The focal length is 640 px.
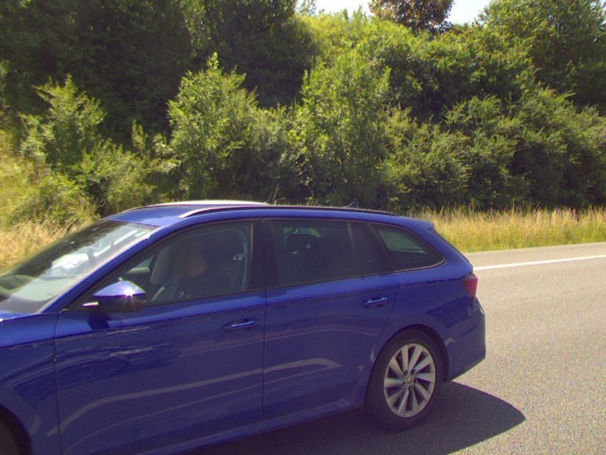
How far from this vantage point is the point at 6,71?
23.5 meters

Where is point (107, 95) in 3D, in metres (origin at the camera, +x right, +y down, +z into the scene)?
(-6.66, -4.38, 22.33)

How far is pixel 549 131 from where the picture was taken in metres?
28.2

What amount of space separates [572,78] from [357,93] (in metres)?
18.6

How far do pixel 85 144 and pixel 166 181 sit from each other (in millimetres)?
2779

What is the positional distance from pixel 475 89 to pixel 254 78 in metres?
10.4

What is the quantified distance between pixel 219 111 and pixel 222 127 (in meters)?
2.14

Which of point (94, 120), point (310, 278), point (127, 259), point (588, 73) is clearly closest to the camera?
point (127, 259)

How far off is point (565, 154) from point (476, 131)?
18.7 feet

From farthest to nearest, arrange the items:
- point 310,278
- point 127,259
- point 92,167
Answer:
point 92,167, point 310,278, point 127,259

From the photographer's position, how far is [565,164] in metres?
28.7

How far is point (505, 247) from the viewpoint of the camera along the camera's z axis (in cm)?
1972

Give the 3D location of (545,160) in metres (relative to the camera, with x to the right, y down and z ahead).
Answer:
(10.79, -2.87, 27.73)

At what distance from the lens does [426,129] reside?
25153 millimetres

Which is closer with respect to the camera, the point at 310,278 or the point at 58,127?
the point at 310,278

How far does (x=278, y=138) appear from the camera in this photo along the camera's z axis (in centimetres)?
2176

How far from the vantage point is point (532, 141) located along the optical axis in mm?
26564

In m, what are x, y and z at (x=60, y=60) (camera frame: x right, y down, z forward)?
(-8.66, -5.78, 23.47)

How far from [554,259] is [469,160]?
10.2 meters

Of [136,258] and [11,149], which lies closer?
[136,258]

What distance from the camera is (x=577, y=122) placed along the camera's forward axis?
96.6ft

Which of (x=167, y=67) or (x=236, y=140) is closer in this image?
(x=236, y=140)

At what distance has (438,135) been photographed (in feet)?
83.5
